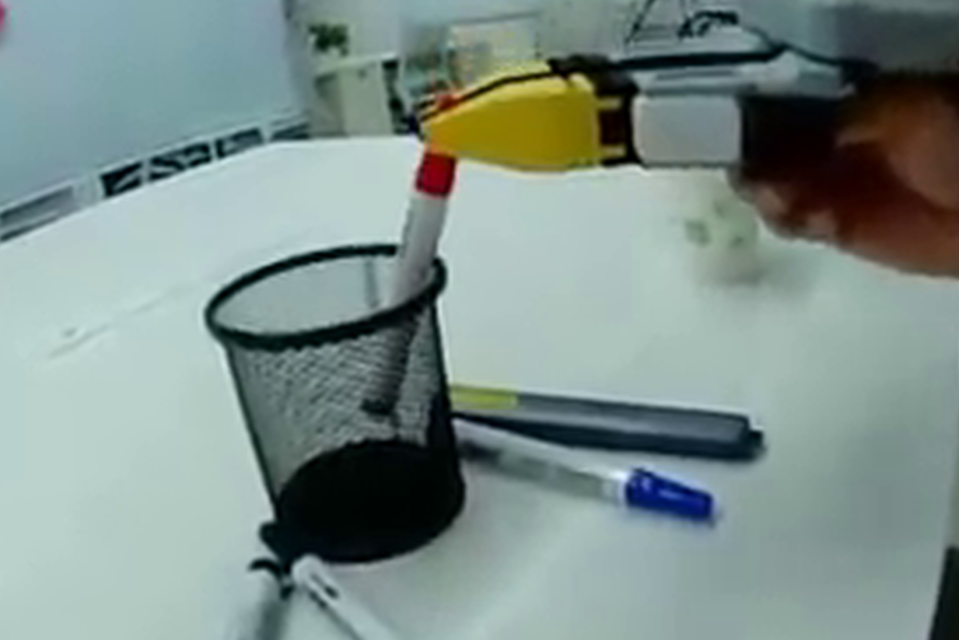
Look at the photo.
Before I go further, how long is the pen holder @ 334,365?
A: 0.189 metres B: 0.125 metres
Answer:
B
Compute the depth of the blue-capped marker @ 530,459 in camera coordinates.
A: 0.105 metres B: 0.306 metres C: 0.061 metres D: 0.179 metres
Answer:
B
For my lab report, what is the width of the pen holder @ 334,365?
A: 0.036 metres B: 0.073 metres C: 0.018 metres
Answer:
B
